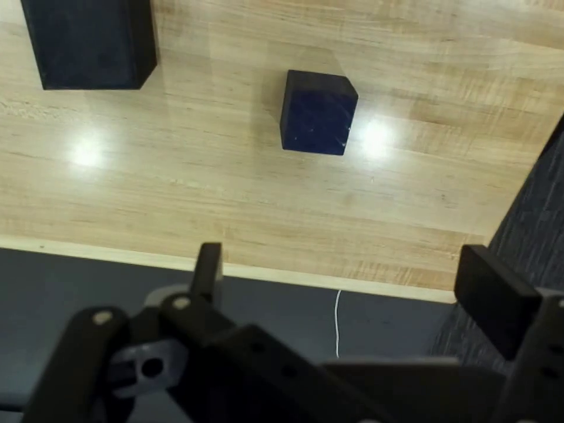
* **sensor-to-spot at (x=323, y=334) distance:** 188.3 centimetres
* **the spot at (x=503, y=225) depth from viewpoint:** 165.5 centimetres
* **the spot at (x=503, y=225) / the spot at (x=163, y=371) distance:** 176.7 centimetres
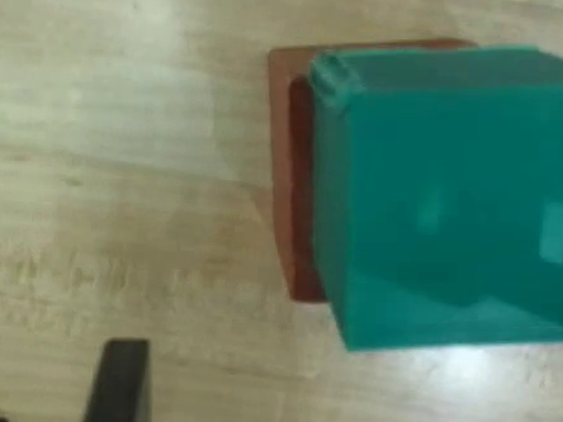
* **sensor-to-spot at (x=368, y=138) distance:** 14.8 centimetres
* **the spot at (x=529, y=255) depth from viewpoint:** 15.5 centimetres
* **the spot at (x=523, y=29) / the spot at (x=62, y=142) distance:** 12.0 centimetres
